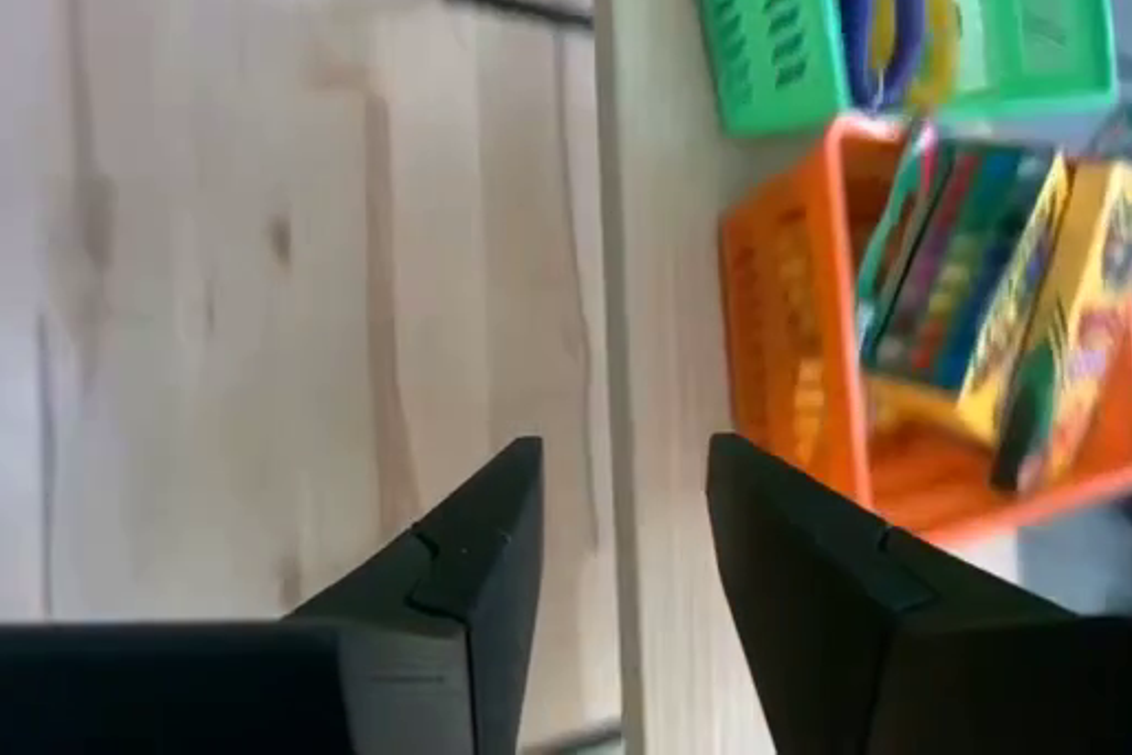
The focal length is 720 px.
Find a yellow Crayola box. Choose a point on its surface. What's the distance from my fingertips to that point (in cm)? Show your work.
Where the fingertips would meet: at (643, 481), depth ≈ 10.9 cm
Yellow Crayola box: at (1084, 313), depth ≈ 20.4 cm
Forward = object depth − fingertip depth = 20.4 − 10.9 = 9.5 cm
Right of the fingertips ≈ 13.6 cm
Down from the fingertips ≈ -3.2 cm
Straight-line distance = √(forward² + right² + down²) = √(9.5² + 13.6² + (-3.2)²) = 16.9 cm
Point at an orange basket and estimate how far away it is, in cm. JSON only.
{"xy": [912, 472], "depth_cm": 20.2}
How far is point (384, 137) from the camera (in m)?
0.325
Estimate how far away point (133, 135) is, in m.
0.276
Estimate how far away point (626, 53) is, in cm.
21.6
